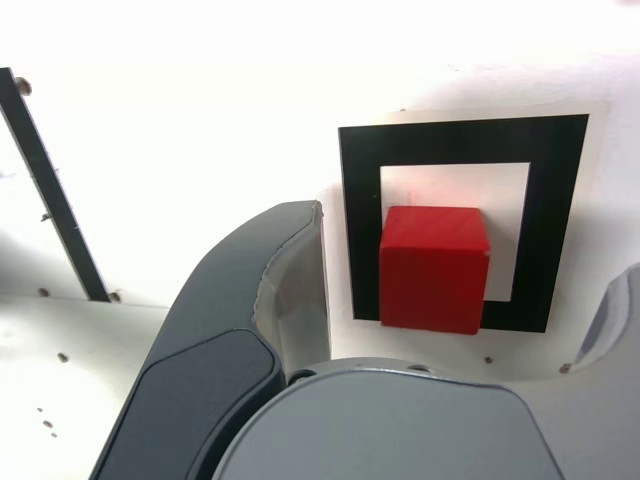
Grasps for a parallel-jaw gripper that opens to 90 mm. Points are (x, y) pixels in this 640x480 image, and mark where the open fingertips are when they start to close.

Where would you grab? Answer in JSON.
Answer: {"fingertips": [[363, 250], [505, 258]]}

